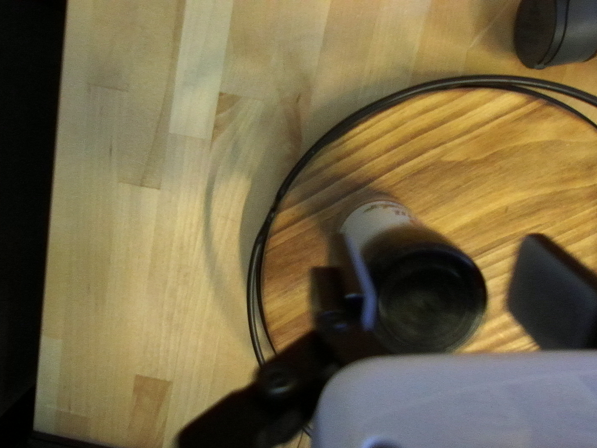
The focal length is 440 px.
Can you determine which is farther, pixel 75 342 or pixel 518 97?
pixel 75 342

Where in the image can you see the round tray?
(493, 149)

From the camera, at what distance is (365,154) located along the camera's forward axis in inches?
9.88

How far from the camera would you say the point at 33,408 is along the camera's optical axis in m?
0.325

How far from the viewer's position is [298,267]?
0.864ft

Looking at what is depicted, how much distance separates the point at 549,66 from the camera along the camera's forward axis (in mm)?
269

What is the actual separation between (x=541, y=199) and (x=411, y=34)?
0.394 ft

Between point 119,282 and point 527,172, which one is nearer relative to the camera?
point 527,172

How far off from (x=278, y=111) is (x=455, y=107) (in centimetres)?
10.0

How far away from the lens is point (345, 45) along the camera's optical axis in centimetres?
26.4

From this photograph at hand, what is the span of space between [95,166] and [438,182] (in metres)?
0.213

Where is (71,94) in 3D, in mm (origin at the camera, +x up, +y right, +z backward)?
(82, -144, -265)

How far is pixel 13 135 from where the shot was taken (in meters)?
0.439

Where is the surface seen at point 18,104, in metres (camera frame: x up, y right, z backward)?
(0.127, -0.298, -0.439)

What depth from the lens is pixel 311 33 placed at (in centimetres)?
26.2

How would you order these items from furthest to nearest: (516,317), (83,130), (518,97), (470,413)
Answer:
(83,130) → (518,97) → (516,317) → (470,413)

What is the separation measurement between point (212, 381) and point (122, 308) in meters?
0.082

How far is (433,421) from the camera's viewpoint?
72mm
